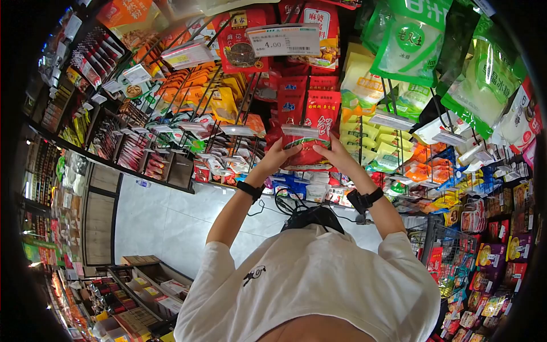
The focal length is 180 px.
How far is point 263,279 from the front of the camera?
24.4 centimetres

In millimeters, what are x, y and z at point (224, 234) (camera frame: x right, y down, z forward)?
(-127, 139, 371)

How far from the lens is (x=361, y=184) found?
15.75 inches

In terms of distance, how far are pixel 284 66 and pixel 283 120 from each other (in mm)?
225

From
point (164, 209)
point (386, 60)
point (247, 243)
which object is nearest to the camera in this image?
point (386, 60)

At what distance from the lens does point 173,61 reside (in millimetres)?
191

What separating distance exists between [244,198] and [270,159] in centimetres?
11.8

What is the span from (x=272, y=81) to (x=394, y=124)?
0.425 meters

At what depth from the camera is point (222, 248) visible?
34.6 cm

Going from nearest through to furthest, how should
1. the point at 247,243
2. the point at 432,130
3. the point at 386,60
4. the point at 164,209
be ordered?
the point at 386,60 → the point at 432,130 → the point at 247,243 → the point at 164,209

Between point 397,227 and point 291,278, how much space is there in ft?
0.896

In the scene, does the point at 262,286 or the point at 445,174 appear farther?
the point at 445,174

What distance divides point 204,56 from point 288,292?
1.160 ft

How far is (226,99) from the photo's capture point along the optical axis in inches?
20.33

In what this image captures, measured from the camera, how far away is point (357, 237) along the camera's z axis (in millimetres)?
1324

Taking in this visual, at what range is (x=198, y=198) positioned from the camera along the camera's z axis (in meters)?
1.563

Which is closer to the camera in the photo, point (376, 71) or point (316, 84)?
point (376, 71)

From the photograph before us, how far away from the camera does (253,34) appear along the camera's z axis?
15.4 cm

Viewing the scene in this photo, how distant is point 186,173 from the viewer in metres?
1.557

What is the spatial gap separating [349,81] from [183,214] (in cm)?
174.5

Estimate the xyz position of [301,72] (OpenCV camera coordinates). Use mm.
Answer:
(67, -322, 488)

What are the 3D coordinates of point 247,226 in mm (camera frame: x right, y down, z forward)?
(-280, 443, 1437)

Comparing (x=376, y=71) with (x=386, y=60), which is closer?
(x=386, y=60)
